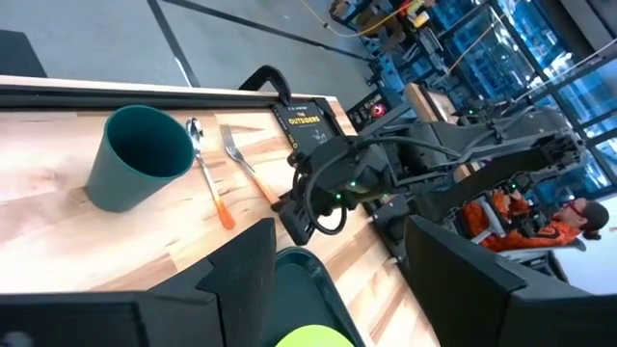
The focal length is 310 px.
how far the fork located at <253, 172> from gripper fingers
Answer in cm.
=> 43.2
how far the spoon located at <207, 178> from gripper fingers
Answer in cm.
=> 37.8
